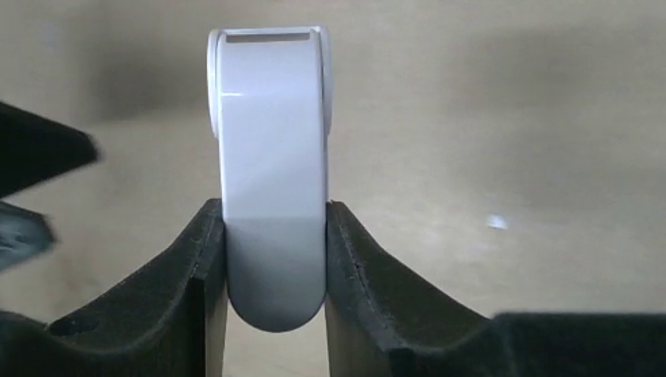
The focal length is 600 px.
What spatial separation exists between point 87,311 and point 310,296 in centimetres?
6.1

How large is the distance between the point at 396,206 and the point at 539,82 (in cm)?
7.0

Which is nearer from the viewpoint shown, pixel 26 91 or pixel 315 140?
pixel 315 140

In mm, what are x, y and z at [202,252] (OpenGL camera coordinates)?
(-24, -12, -106)

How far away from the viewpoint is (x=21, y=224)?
7.10 inches

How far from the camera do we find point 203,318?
3.47 inches

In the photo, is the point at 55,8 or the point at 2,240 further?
the point at 55,8

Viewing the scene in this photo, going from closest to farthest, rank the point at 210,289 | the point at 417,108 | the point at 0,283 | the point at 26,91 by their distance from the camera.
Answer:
the point at 210,289, the point at 417,108, the point at 26,91, the point at 0,283

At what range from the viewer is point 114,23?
284 millimetres

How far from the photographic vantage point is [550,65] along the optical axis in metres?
0.197

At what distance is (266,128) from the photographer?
0.123 meters

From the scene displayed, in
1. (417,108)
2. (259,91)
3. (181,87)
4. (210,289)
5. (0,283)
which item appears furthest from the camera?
(0,283)

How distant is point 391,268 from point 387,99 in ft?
0.435

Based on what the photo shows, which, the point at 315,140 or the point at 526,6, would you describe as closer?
the point at 315,140

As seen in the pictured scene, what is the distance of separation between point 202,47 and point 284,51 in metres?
0.150

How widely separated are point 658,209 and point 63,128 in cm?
22.5

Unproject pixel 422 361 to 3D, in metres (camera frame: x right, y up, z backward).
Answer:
(0.007, -0.013, -0.046)

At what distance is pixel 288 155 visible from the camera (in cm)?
12.4

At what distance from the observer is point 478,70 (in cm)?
20.8

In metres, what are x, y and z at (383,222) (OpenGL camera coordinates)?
(0.019, -0.013, -0.241)

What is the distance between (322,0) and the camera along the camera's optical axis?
0.228 m

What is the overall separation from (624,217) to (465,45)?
0.076 meters

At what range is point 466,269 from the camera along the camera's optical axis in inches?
9.01
